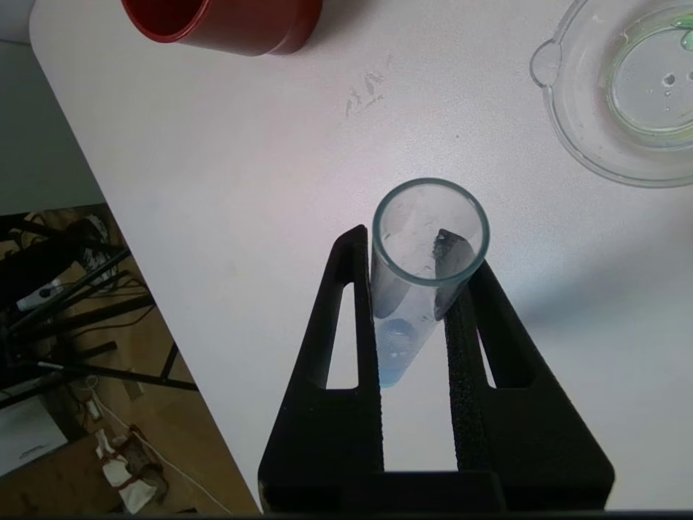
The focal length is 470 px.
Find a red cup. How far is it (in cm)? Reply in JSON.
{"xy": [224, 25], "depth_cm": 24.2}
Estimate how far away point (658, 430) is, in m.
0.238
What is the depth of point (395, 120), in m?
0.284
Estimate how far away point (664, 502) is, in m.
0.243
